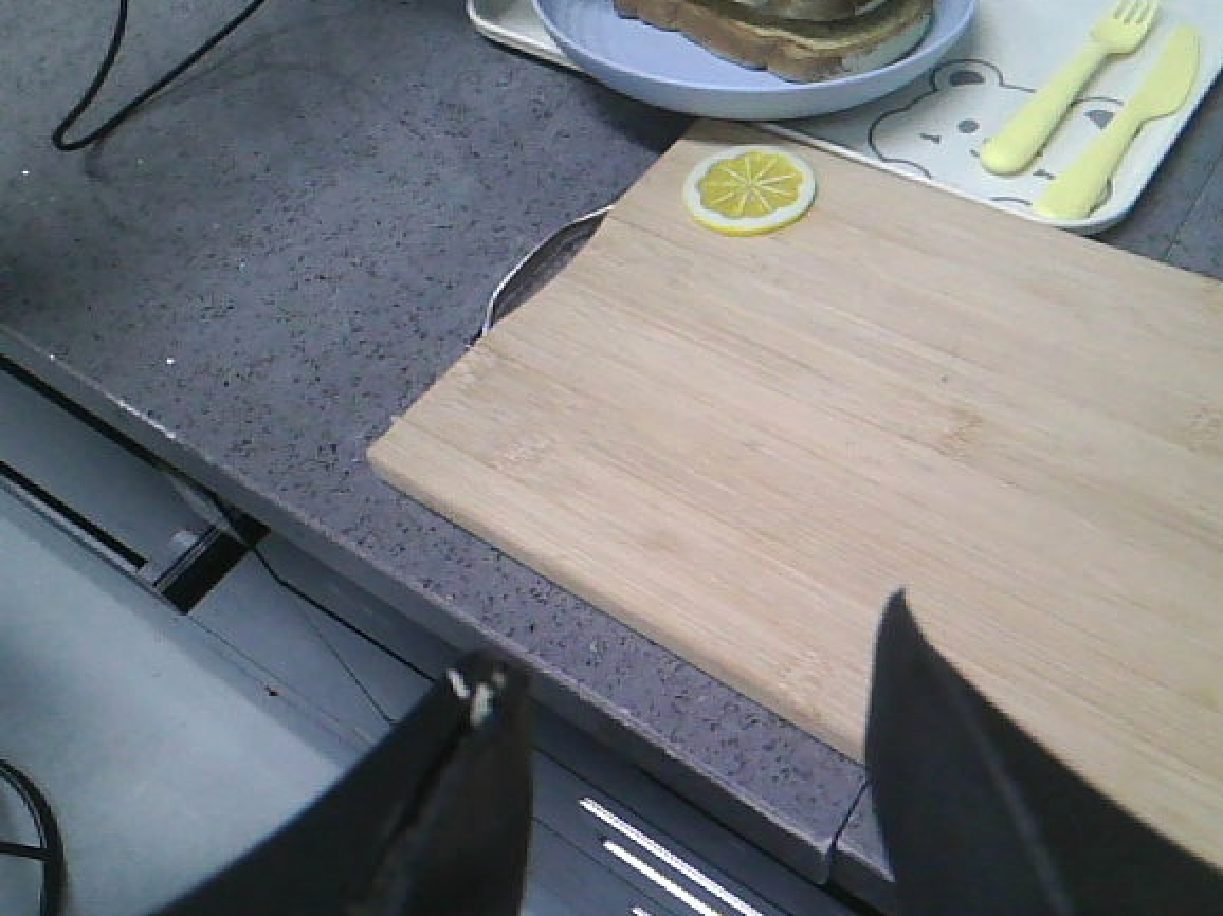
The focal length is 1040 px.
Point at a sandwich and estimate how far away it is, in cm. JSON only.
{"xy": [811, 15], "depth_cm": 48.7}
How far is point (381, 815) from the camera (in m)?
0.08
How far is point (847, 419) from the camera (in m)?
0.39
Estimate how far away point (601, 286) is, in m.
0.44
